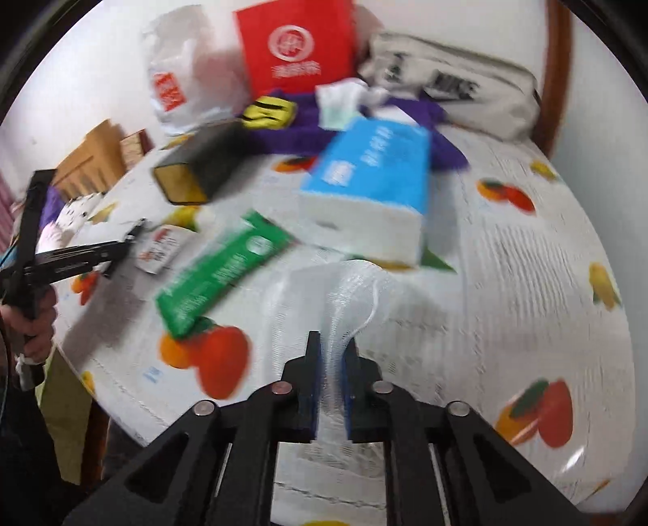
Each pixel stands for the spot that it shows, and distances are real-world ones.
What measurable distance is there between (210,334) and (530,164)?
0.496 m

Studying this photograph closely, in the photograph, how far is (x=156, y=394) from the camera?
0.136 metres

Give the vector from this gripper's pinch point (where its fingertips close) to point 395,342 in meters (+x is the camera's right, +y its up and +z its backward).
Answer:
(0.041, -0.006, -0.022)

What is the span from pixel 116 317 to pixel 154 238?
0.103 m

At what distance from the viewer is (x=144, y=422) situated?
0.402 ft

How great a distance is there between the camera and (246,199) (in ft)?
0.845

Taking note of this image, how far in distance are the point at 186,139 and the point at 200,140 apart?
40 mm

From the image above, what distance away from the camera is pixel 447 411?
0.205ft

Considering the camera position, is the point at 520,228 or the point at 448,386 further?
the point at 520,228

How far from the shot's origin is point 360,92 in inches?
11.36

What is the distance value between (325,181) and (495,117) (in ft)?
1.336

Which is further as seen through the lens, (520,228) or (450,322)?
(520,228)

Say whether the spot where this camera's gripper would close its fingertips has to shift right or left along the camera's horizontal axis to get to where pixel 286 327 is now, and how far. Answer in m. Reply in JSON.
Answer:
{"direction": "left", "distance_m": 0.029}

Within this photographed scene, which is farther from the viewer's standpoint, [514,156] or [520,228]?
[514,156]

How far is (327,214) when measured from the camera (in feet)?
0.558

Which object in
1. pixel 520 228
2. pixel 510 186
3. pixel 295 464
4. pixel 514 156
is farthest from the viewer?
pixel 514 156

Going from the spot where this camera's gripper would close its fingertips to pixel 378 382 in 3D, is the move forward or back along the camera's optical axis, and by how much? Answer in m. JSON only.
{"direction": "back", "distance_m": 0.050}

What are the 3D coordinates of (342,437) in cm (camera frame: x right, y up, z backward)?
(0.7, -9.1, -11.8)

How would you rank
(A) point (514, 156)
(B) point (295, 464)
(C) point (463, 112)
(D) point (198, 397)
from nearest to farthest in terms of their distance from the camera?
(B) point (295, 464), (D) point (198, 397), (A) point (514, 156), (C) point (463, 112)

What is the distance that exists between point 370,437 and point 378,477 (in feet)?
0.237

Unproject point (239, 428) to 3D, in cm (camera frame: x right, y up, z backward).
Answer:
(-2.5, -4.3, -5.7)

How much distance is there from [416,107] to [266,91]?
328mm

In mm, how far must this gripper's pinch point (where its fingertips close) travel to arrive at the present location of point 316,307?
39

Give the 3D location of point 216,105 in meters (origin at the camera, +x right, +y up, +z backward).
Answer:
(-0.250, 0.375, -0.417)

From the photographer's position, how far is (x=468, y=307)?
0.159m

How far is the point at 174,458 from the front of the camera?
0.150ft

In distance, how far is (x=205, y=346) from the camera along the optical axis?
0.521 feet
